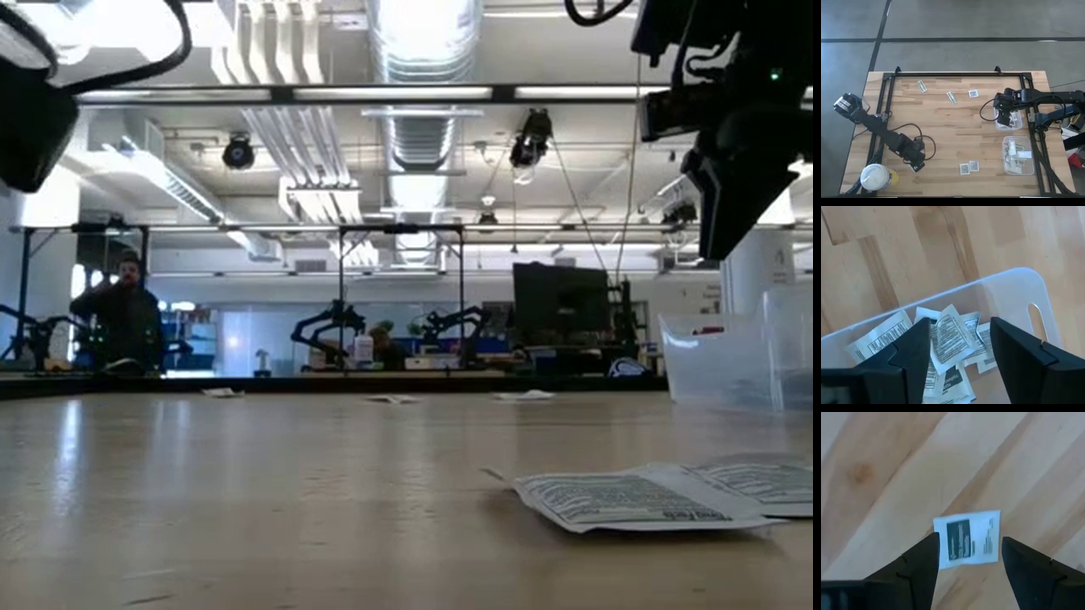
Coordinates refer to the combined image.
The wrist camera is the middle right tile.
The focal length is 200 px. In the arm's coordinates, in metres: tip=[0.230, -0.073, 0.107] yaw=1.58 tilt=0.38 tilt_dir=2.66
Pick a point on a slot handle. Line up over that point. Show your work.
Slot handle: at (1036, 321)
Going straight down, the gripper lands at: (936, 307)
Offset right in the image: about 0.132 m
Offset up in the image: about -0.020 m
Image right, in the arm's axes = (cos(yaw), sin(yaw)) = (cos(1.58), sin(1.58)) = (-0.009, 1.000)
Image up, in the arm's axes = (-sin(yaw), cos(yaw)) = (-1.000, -0.009)
Move = offset right * image right + offset up * image up = 0.132 * (-0.009, 1.000) + (-0.020) * (-1.000, -0.009) = (0.019, 0.132) m
Goal = tip + move = (0.230, -0.073) + (0.019, 0.132) = (0.249, 0.059) m
Distance to move = sqrt(0.019^2 + 0.132^2) = 0.133 m
Lined up before moving (within 0.02 m)? 0.133 >= 0.02, so no
